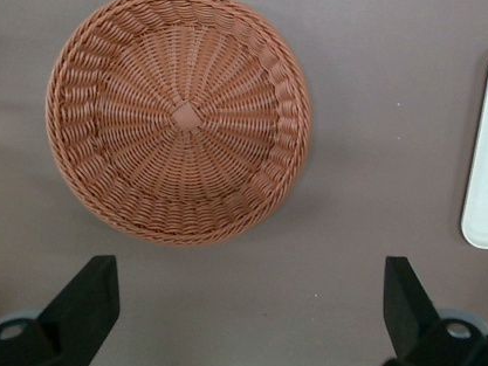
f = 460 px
In this image, the basket at [180, 116] sits on the gripper's left.
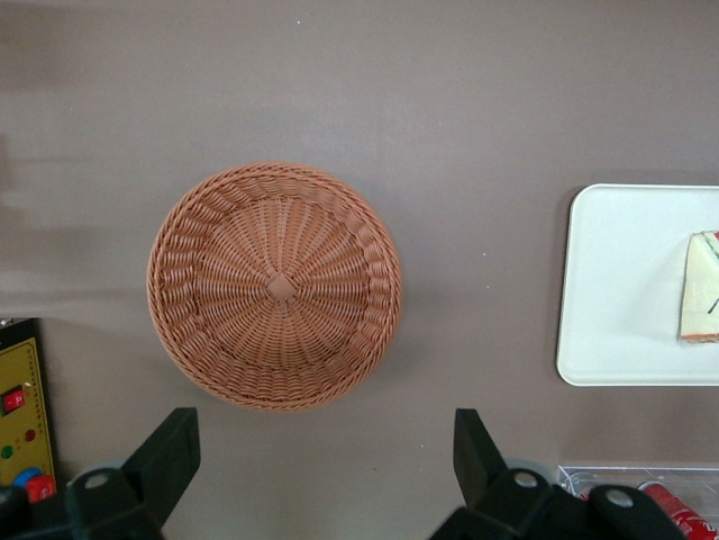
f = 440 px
In this image, the basket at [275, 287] sits on the gripper's left.
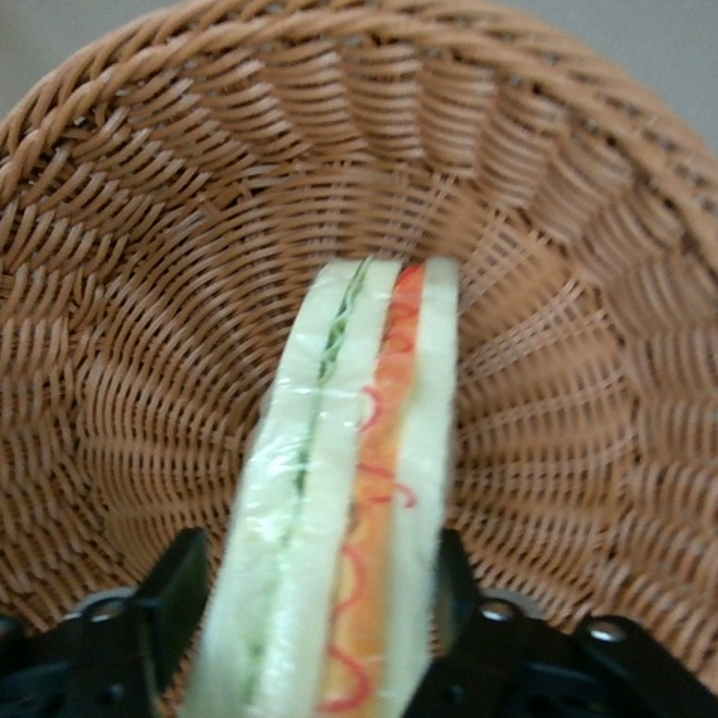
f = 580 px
In this image, the basket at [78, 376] sits on the gripper's left.
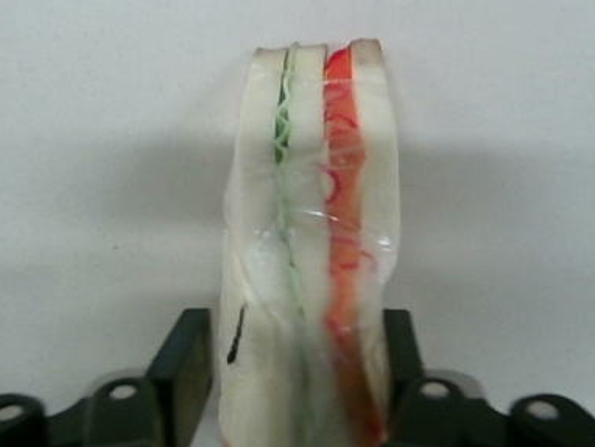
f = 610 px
In this image, the cream tray at [30, 73] sits on the gripper's left.
